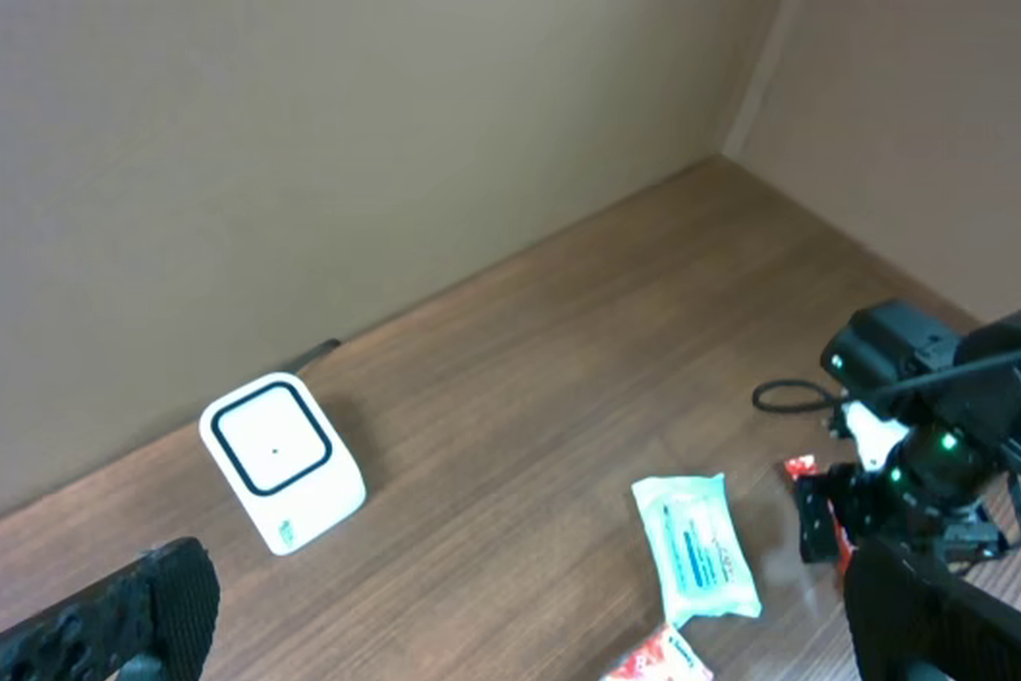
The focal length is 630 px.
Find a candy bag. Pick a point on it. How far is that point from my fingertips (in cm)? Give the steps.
Where the fingertips would meet: pixel (532, 569), depth ≈ 9.5 cm
Candy bag: pixel (684, 512), depth ≈ 56.1 cm
Ahead = object depth - fingertip depth = 56.1 - 9.5 = 46.6 cm
Right of the fingertips ≈ 13.1 cm
Down from the fingertips ≈ 11.3 cm
Straight-line distance = √(ahead² + right² + down²) = √(46.6² + 13.1² + 11.3²) = 49.7 cm
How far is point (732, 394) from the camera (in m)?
0.682
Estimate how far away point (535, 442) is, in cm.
62.0
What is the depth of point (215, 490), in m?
0.557
